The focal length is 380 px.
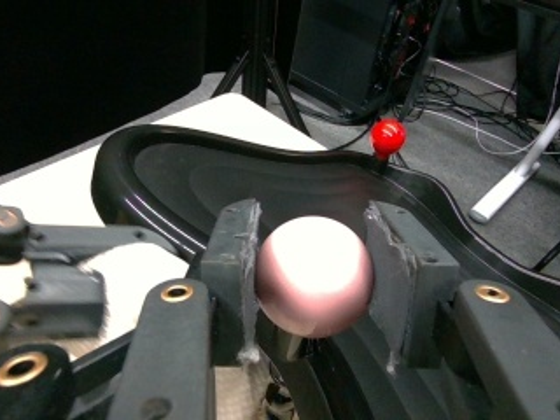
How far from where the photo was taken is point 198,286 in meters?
0.069

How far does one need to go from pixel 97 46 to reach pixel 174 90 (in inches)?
15.58

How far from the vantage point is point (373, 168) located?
0.354 meters

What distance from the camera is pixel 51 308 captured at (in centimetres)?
9.8

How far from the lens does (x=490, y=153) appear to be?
1.666m

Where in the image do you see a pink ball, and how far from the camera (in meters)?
(312, 277), 0.086 meters

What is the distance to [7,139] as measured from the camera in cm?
102.0

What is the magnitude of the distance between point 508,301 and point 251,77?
1.588 meters

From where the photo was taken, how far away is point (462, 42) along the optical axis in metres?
1.899

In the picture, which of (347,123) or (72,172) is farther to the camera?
(347,123)

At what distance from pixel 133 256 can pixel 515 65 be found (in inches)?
85.76

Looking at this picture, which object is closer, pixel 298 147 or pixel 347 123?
pixel 298 147

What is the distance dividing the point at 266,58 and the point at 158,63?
408 millimetres

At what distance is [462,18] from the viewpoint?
1.831 meters

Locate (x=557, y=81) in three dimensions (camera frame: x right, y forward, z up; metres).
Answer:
(1.127, 1.533, 0.523)

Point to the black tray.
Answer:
(172, 175)

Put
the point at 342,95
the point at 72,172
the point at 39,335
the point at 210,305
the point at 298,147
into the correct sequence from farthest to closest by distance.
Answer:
1. the point at 342,95
2. the point at 298,147
3. the point at 72,172
4. the point at 39,335
5. the point at 210,305

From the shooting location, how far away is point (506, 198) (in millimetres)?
1425

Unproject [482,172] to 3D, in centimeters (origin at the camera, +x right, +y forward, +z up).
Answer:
(83.6, 156.7, 15.6)
